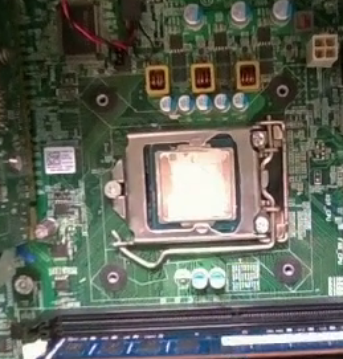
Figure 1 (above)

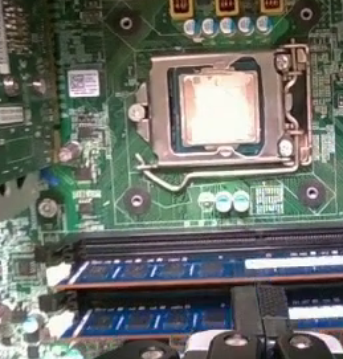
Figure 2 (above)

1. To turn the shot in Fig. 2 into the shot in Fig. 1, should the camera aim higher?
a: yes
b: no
a
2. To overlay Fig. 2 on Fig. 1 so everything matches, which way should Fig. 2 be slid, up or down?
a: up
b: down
b
